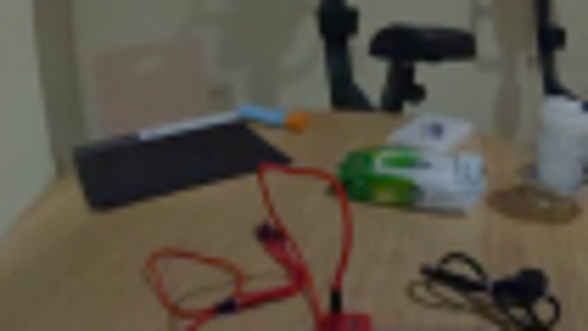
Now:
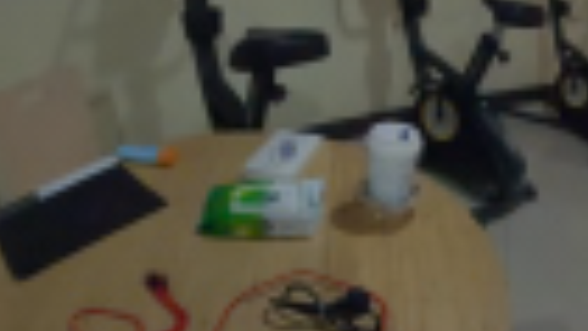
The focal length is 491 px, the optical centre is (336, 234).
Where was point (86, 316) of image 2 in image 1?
[170, 259]
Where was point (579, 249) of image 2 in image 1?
out of view
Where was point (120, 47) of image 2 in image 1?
[246, 41]
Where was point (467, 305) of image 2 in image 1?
out of view
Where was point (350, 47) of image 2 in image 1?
[482, 78]
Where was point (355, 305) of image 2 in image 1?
[531, 288]
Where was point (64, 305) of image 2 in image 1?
[145, 243]
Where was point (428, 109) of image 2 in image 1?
hidden
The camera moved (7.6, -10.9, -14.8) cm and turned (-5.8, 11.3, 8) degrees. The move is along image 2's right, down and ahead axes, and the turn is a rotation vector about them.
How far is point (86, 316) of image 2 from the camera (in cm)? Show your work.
Match in image 1: (170, 259)
Lens distortion: too large to triangulate
Depth by eye ≈ 62.5 cm
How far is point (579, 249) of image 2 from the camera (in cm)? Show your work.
Match in image 1: out of view, so can't triangulate
Depth by eye ≈ 212.2 cm
